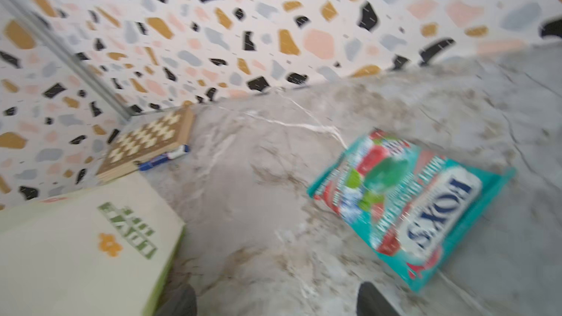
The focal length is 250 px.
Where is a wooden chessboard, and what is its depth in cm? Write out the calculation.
Position in the image: (159, 137)
Edge pixels: (100, 166), (193, 119)
Size in pixels = √((193 - 100)² + (166 - 119)²) = 104 px
Physical size ≈ 25.0 cm
Distance from the camera = focal length · physical size / size in pixels = 250 · 25.0 / 104 = 60.1 cm
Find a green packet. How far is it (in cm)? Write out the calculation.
Position in the image: (409, 197)
Edge pixels: (361, 136), (466, 232)
Size in pixels = √((466 - 361)² + (232 - 136)²) = 142 px
Physical size ≈ 14.0 cm
Distance from the camera = focal length · physical size / size in pixels = 250 · 14.0 / 142 = 24.6 cm
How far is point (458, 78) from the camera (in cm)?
35.2
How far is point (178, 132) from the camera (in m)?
0.548
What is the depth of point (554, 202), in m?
0.221
